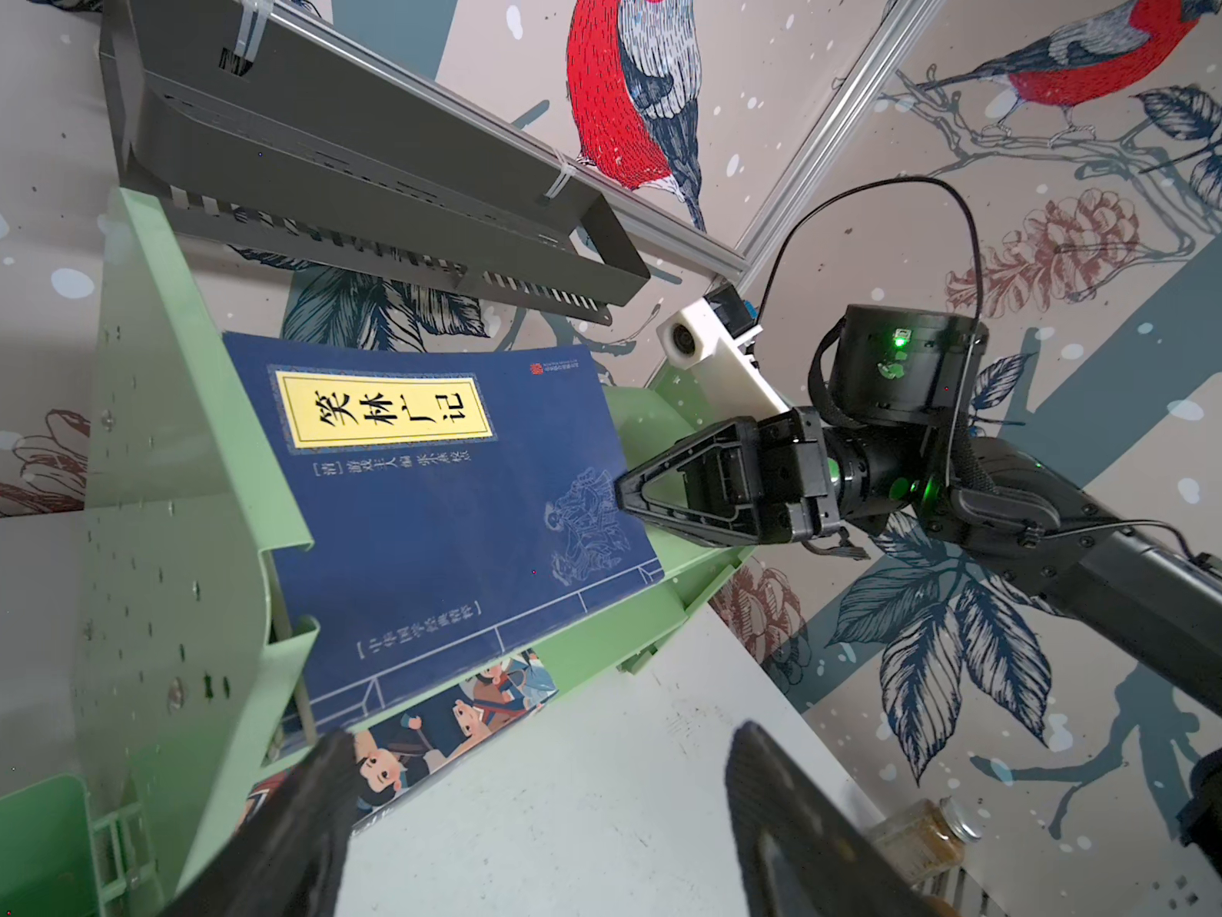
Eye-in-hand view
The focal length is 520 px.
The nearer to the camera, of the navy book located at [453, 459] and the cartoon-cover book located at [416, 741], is the navy book.
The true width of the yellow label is 28 millimetres.
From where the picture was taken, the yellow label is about 204 millimetres away.
